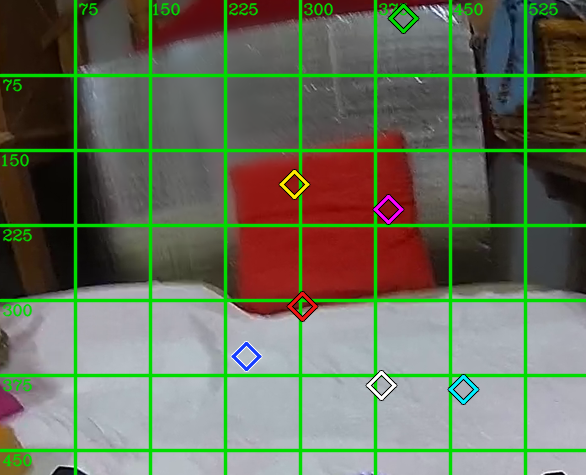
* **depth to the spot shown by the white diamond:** 608mm
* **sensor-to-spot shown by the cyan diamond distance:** 561mm
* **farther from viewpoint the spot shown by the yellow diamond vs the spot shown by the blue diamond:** The spot shown by the yellow diamond
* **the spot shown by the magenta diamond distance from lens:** 1097mm
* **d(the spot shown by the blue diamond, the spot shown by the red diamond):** 277mm
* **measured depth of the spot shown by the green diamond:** 1108mm
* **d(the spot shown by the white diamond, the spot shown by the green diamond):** 867mm
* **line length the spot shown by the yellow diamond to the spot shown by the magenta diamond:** 219mm
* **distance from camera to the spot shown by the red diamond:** 1013mm
